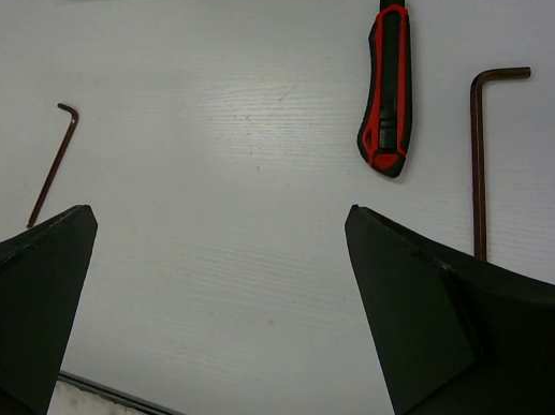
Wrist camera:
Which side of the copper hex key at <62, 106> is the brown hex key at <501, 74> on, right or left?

right

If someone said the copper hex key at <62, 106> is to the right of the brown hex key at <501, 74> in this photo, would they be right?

no

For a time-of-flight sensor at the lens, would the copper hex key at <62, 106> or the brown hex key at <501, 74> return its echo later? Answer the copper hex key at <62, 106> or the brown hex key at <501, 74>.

the copper hex key

